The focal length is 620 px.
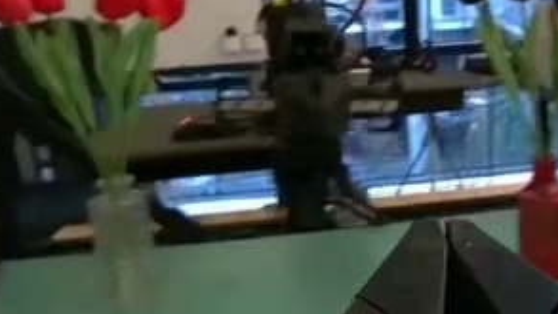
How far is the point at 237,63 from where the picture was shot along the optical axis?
11.278 ft

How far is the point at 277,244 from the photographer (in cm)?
76.8

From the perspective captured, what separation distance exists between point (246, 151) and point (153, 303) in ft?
1.706

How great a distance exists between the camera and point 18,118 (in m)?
0.767

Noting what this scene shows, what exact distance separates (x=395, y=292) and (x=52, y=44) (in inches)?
23.54

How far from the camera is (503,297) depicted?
0.234 ft

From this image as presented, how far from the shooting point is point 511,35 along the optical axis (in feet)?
2.085

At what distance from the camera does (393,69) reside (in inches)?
50.15

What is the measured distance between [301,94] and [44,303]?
0.355 metres

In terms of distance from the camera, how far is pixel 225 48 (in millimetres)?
3419

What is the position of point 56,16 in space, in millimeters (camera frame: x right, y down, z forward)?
(-208, -136, 635)

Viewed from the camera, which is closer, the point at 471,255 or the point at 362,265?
the point at 471,255

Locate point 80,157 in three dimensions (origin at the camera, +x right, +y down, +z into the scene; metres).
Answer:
(-0.222, -0.001, 0.765)

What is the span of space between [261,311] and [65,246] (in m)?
0.350

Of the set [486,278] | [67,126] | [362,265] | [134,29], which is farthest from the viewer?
[67,126]

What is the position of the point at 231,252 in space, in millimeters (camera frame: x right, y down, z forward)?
(-52, 113, 762)

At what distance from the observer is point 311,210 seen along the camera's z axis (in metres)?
0.781

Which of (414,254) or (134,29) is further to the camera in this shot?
(134,29)

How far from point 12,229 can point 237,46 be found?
271.0 centimetres

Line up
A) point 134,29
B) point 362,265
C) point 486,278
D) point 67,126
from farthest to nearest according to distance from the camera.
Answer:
point 67,126 > point 362,265 > point 134,29 > point 486,278

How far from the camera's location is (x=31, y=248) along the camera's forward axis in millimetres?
824

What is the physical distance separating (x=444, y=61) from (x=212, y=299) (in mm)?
873

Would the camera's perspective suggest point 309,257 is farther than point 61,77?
Yes
